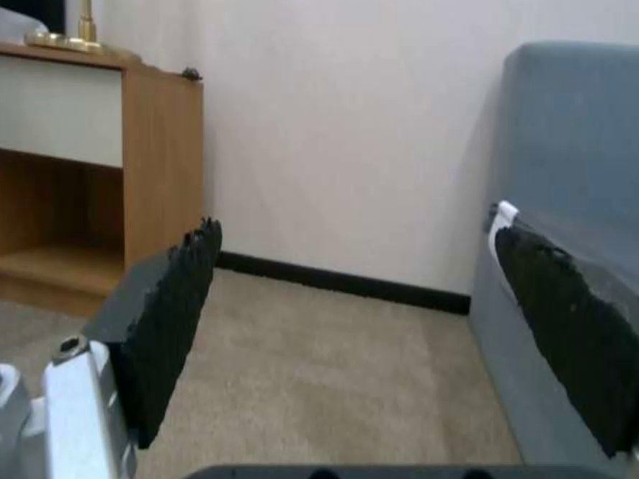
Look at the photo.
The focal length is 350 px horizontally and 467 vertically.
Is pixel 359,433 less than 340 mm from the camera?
No.

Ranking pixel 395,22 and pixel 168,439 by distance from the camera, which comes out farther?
pixel 395,22

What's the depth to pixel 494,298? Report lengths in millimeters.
792

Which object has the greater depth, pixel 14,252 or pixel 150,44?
pixel 150,44

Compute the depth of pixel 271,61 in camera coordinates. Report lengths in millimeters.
1065

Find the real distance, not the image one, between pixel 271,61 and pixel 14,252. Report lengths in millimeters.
780

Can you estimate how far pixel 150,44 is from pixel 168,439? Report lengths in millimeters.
939

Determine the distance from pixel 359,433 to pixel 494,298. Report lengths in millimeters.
401

